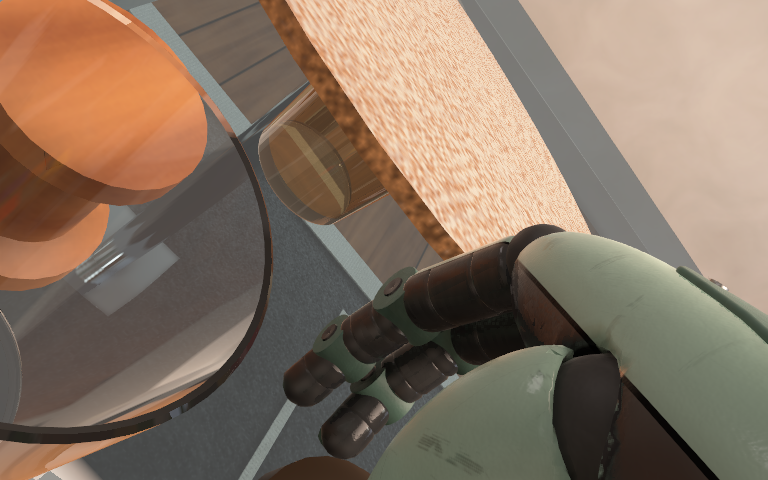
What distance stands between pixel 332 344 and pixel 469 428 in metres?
0.08

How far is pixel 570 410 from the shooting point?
2.95 inches

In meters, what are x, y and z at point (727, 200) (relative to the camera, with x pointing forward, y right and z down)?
(3.068, 1.604, -0.184)

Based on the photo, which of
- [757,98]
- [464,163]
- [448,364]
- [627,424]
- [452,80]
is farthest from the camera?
[757,98]

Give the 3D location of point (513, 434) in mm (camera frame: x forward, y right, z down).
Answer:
(75, 15, 22)

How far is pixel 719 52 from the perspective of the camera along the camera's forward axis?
277.6 cm

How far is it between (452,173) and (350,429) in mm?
141

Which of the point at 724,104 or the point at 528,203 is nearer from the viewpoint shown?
the point at 528,203

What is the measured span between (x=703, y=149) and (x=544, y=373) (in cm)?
327.2

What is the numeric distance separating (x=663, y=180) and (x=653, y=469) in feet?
10.92

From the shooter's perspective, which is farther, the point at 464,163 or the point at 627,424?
the point at 464,163

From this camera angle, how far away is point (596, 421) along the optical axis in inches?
2.87

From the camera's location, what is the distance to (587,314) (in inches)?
3.38

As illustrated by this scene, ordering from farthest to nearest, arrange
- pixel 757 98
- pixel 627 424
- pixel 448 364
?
pixel 757 98, pixel 448 364, pixel 627 424

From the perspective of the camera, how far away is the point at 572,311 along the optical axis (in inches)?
3.50

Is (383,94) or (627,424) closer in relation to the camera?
(627,424)

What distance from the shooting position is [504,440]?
0.07m

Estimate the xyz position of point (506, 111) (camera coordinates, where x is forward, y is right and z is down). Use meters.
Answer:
(0.494, 0.092, -0.097)

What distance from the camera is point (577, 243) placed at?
104 millimetres

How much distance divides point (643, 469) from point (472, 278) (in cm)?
6.8

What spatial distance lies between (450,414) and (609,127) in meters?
3.21

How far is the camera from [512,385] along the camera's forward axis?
3.08 inches

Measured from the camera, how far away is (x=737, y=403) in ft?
0.20
